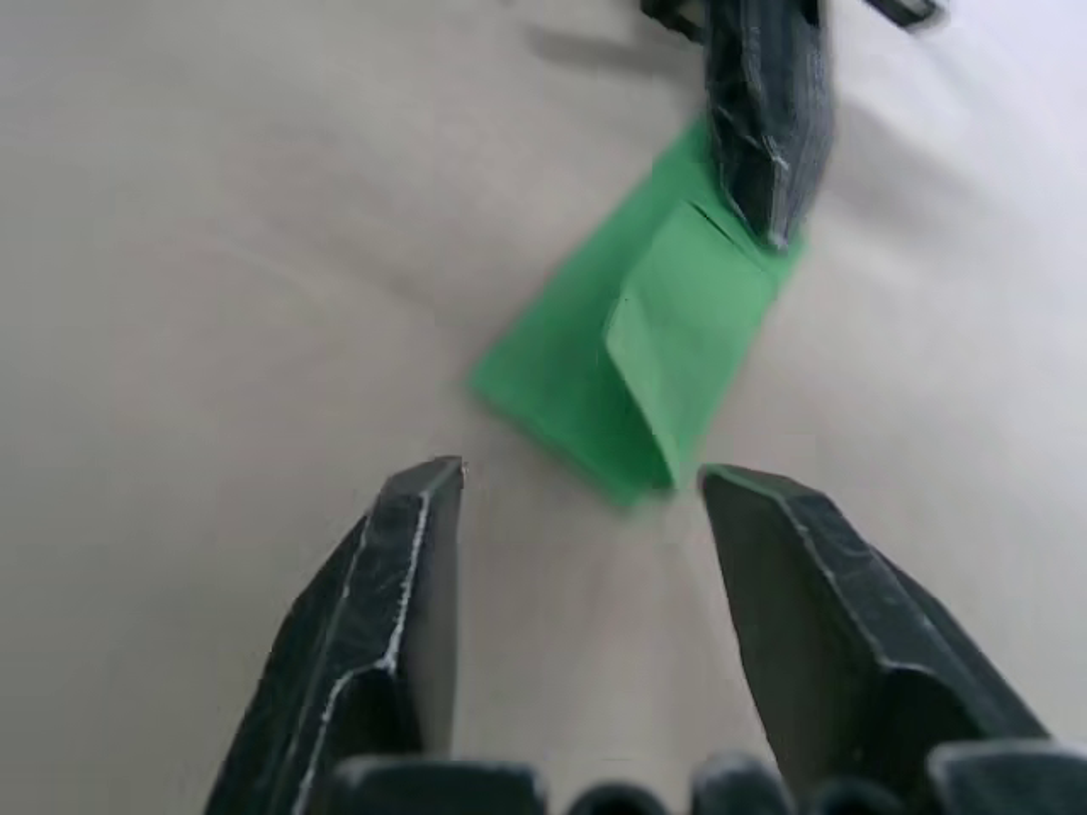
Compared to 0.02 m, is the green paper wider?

Yes

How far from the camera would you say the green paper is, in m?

Approx. 0.129 m

